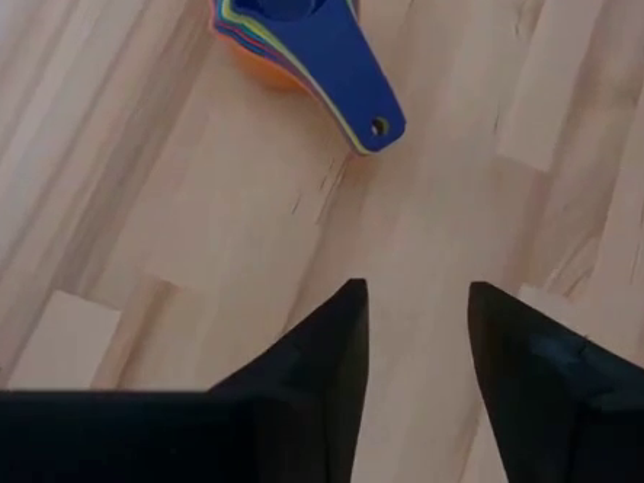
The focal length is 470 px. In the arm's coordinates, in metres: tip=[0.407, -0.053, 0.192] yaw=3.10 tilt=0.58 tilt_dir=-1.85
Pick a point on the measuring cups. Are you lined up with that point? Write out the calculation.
Measuring cups: at (285, 16)
Going straight down, the gripper lands at: (353, 321)
Offset right in the image ≈ -0.046 m
Offset up in the image ≈ 0.160 m
Image right, in the arm's axes = (cos(yaw), sin(yaw)) = (cos(3.10), sin(3.10)) = (-0.999, 0.042)
Image up, in the arm's axes = (-sin(yaw), cos(yaw)) = (-0.042, -0.999)
Move = offset right × image right + offset up × image up = -0.046 × (-0.999, 0.042) + 0.160 × (-0.042, -0.999) = (0.039, -0.162) m
New position = tip + move = (0.407, -0.053) + (0.039, -0.162) = (0.446, -0.215) m
Distance to move = √(0.039² + (-0.162)²) = 0.167 m
Lined up (within 0.02 m)? 0.167 ≥ 0.02, so no
